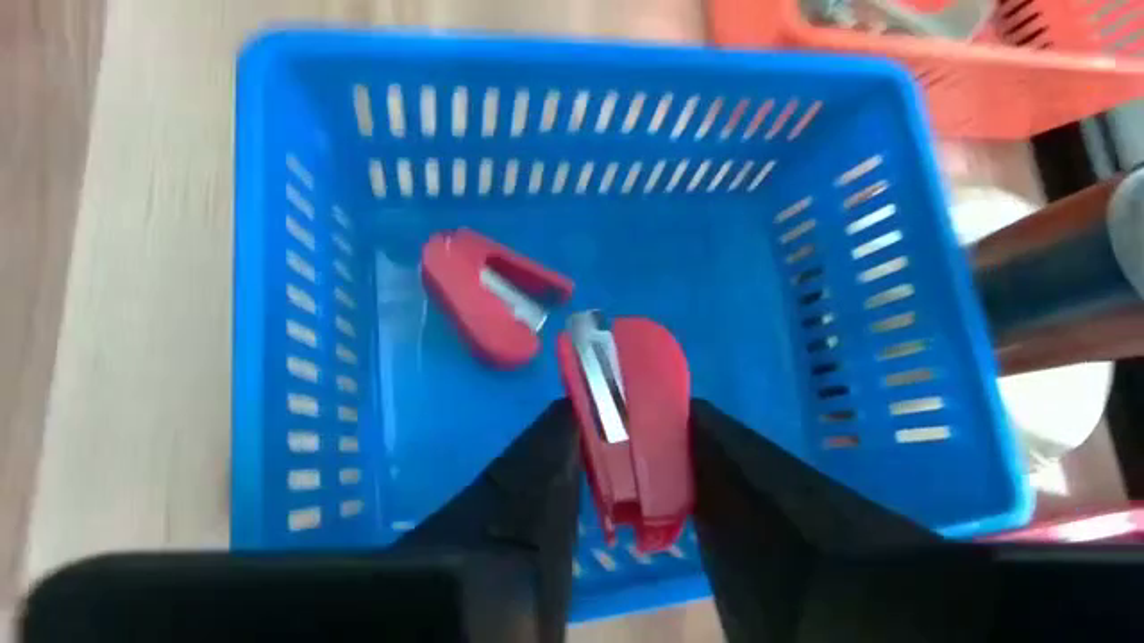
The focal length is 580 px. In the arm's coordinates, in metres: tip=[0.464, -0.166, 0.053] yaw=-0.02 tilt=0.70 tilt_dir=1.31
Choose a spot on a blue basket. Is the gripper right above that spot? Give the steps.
Blue basket: at (708, 177)
Going straight down, the gripper lands at: (638, 420)
Offset right in the picture ≈ 0.034 m
Offset up in the picture ≈ 0.078 m
Picture right, in the arm's axes = (cos(yaw), sin(yaw)) = (cos(-0.02), sin(-0.02)) = (1.000, -0.020)
Picture up, in the arm's axes = (-sin(yaw), cos(yaw)) = (0.020, 1.000)
Move = offset right * picture right + offset up * picture up = 0.034 * (1.000, -0.020) + 0.078 * (0.020, 1.000) = (0.036, 0.077) m
New position = tip + move = (0.464, -0.166) + (0.036, 0.077) = (0.500, -0.089) m
Length of the move = sqrt(0.036^2 + 0.077^2) = 0.085 m
Lined up (within 0.02 m)? 0.085 >= 0.02, so no
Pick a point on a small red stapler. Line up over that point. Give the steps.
Small red stapler: at (490, 286)
Going straight down, the gripper lands at: (638, 420)
Offset right in the picture ≈ -0.028 m
Offset up in the picture ≈ 0.037 m
Picture right, in the arm's axes = (cos(yaw), sin(yaw)) = (cos(-0.02), sin(-0.02)) = (1.000, -0.020)
Picture up, in the arm's axes = (-sin(yaw), cos(yaw)) = (0.020, 1.000)
Move = offset right * picture right + offset up * picture up = -0.028 * (1.000, -0.020) + 0.037 * (0.020, 1.000) = (-0.027, 0.038) m
New position = tip + move = (0.464, -0.166) + (-0.027, 0.038) = (0.437, -0.128) m
Length of the move = sqrt((-0.027)^2 + 0.038^2) = 0.047 m
Already lined up (within 0.02 m)? 0.047 >= 0.02, so no
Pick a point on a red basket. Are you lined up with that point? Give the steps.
Red basket: at (1050, 68)
Going straight down, the gripper lands at: (638, 420)
Offset right in the picture ≈ 0.120 m
Offset up in the picture ≈ 0.100 m
Picture right, in the arm's axes = (cos(yaw), sin(yaw)) = (cos(-0.02), sin(-0.02)) = (1.000, -0.020)
Picture up, in the arm's axes = (-sin(yaw), cos(yaw)) = (0.020, 1.000)
Move = offset right * picture right + offset up * picture up = 0.120 * (1.000, -0.020) + 0.100 * (0.020, 1.000) = (0.122, 0.098) m
New position = tip + move = (0.464, -0.166) + (0.122, 0.098) = (0.586, -0.068) m
Length of the move = sqrt(0.122^2 + 0.098^2) = 0.156 m
Lined up (within 0.02 m)? 0.156 >= 0.02, so no
